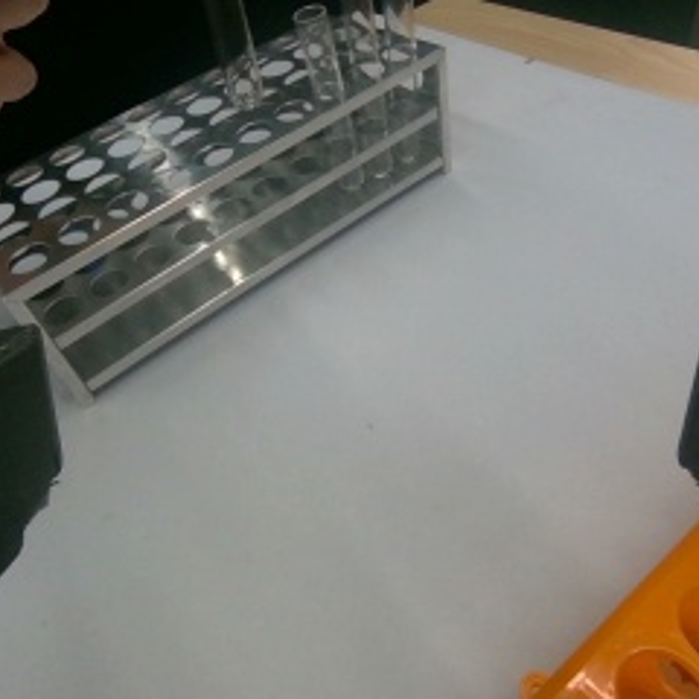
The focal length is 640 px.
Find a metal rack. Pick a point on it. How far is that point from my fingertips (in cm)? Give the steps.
Where the fingertips would meet: at (372, 386), depth ≈ 11.2 cm
Metal rack: at (152, 216), depth ≈ 27.0 cm
Ahead = object depth − fingertip depth = 27.0 − 11.2 = 15.8 cm
Right of the fingertips ≈ -8.1 cm
Down from the fingertips ≈ -6.3 cm
Total distance = √(ahead² + right² + down²) = √(15.8² + (-8.1)² + (-6.3)²) = 18.8 cm
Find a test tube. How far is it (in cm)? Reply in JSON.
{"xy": [231, 36], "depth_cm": 31.3}
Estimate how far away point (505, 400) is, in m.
0.257
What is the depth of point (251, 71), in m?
0.325
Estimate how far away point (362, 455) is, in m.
0.252
